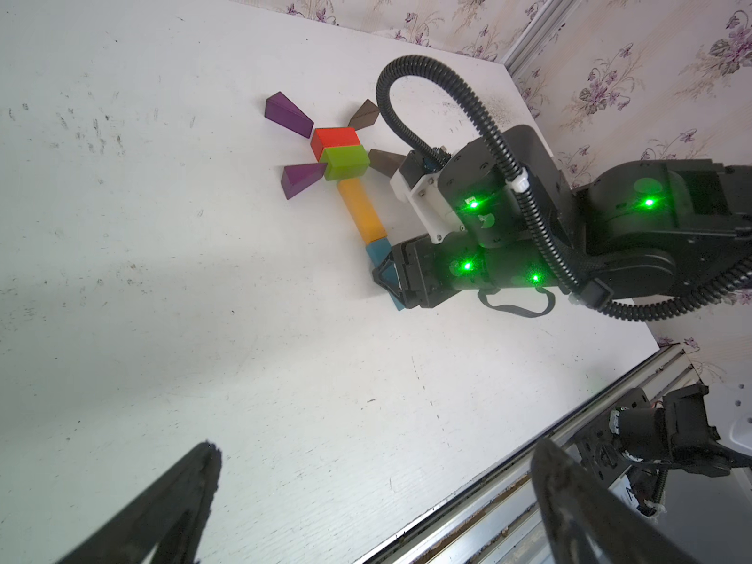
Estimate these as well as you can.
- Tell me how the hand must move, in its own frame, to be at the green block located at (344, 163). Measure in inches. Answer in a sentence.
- My fingers reach the green block located at (344, 163) once I move 1.6 inches left, 0.9 inches up and 14.8 inches forward.
